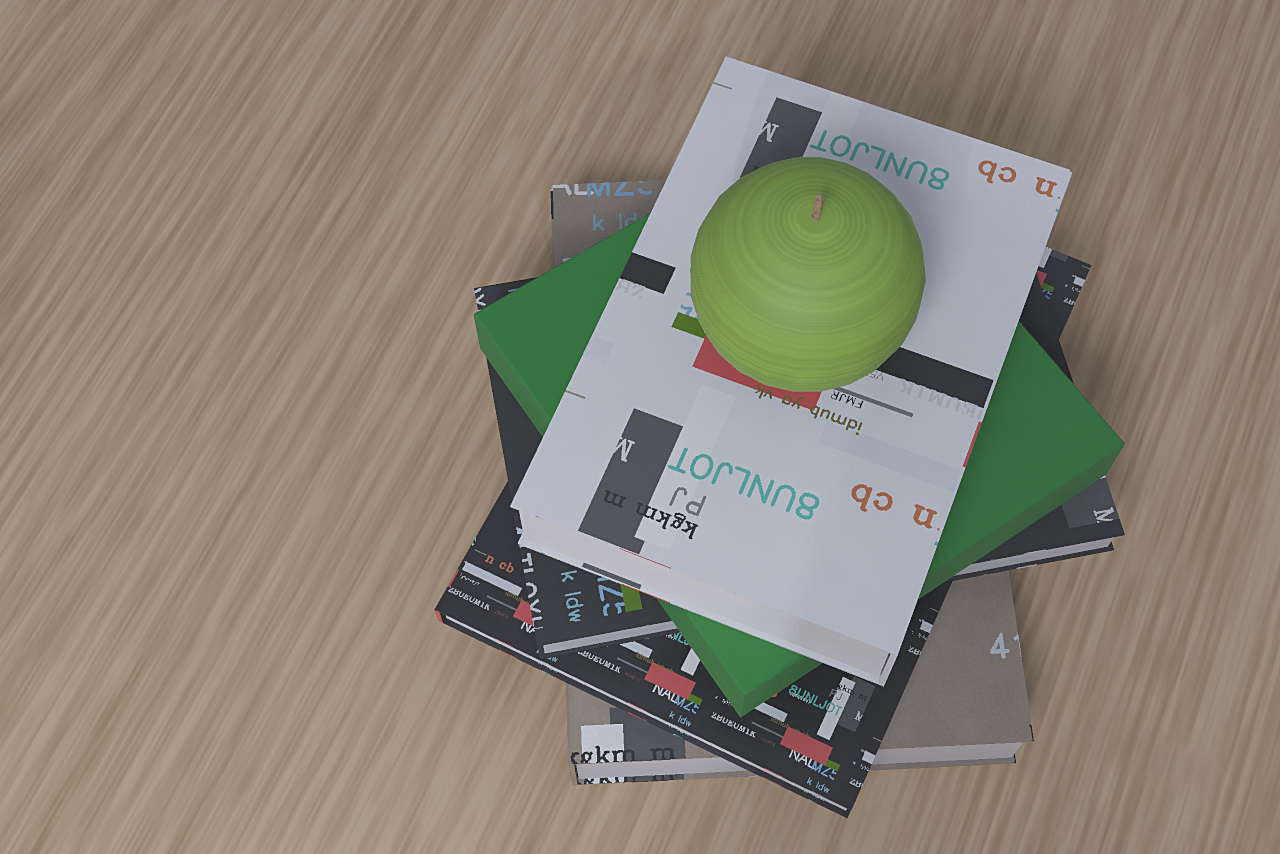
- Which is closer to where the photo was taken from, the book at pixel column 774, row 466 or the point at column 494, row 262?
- the book at pixel column 774, row 466
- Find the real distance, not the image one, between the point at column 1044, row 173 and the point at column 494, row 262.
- 23.6 cm
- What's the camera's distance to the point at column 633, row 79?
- 73.9 cm
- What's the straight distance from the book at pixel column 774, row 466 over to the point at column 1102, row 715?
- 18.2 cm
